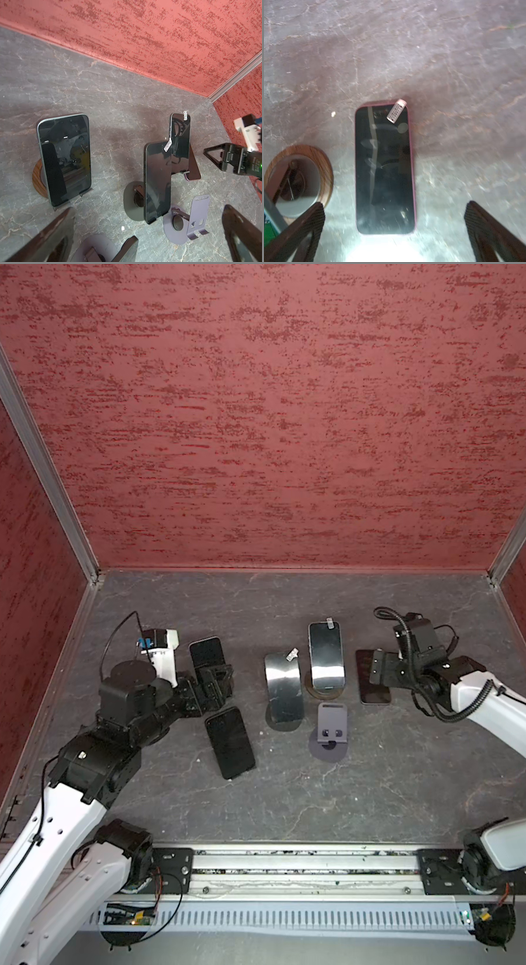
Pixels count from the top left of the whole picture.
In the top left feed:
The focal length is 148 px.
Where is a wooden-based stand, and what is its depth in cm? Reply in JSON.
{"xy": [38, 179], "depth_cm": 26.6}
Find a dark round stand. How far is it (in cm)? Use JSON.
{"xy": [130, 204], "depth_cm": 34.1}
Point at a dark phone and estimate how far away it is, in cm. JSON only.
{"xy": [65, 159], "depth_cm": 23.1}
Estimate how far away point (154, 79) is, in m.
0.666
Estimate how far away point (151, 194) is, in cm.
28.5
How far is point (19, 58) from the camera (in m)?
0.369
